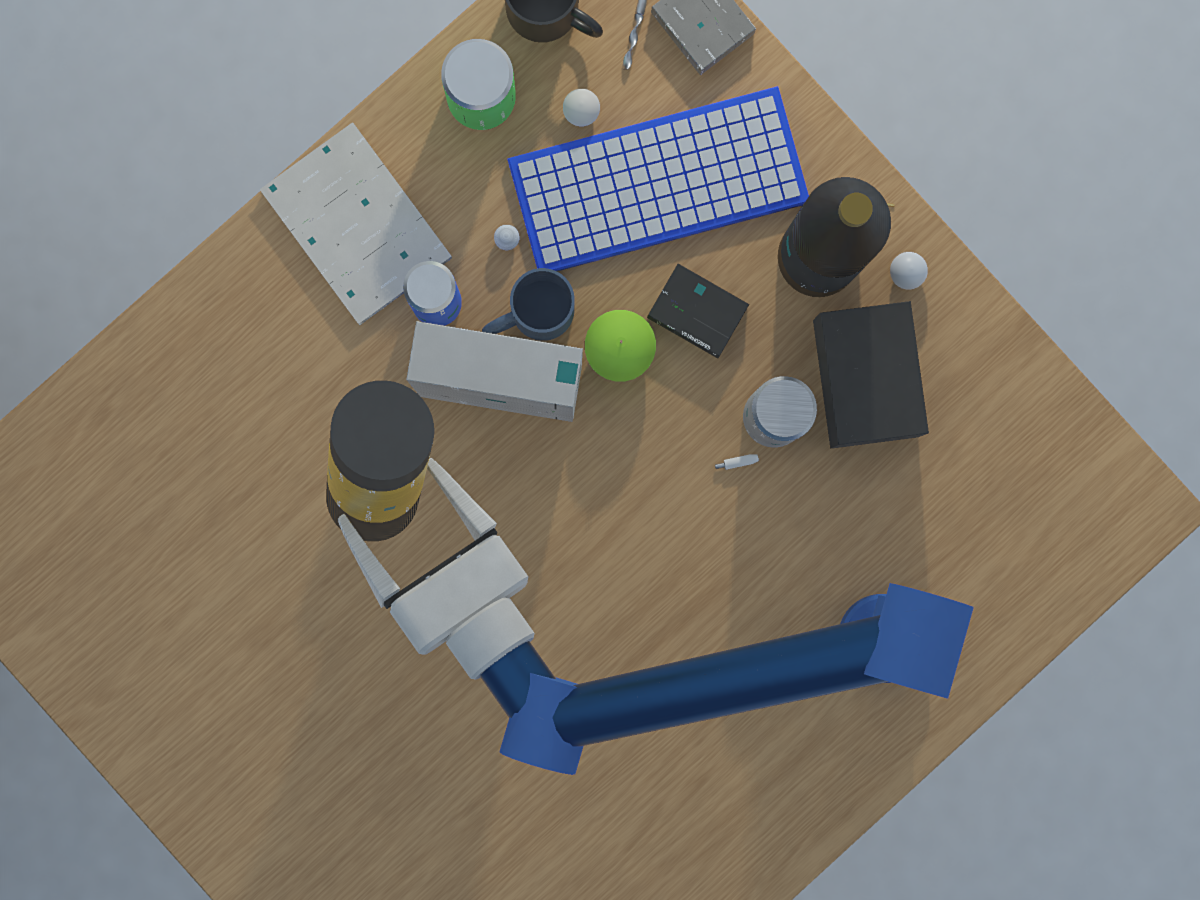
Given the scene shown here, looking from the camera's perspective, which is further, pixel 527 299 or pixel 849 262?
pixel 527 299

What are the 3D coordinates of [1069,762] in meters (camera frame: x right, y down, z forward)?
(0.697, 0.464, 3.236)

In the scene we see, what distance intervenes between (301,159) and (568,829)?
76.6 cm

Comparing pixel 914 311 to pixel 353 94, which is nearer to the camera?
pixel 914 311

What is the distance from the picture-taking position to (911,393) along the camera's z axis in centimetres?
226.5

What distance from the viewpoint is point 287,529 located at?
2318mm

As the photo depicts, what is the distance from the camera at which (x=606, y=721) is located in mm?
1900

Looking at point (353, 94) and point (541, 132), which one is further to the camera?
point (353, 94)

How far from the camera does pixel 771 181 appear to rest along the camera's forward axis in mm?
2329

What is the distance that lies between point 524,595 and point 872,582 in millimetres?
371

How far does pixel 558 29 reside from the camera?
2.312m

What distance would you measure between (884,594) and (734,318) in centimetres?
33.1

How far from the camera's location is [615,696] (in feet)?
6.216

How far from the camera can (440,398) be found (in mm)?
2301

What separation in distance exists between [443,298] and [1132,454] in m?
0.757

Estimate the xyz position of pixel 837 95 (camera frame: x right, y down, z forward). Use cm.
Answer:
(35.8, -53.4, 328.7)

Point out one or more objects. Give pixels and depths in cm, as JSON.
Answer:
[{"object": "plug", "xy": [737, 462], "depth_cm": 231.9}, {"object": "can", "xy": [432, 293], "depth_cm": 220.0}]

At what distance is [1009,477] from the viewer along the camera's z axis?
233.2cm
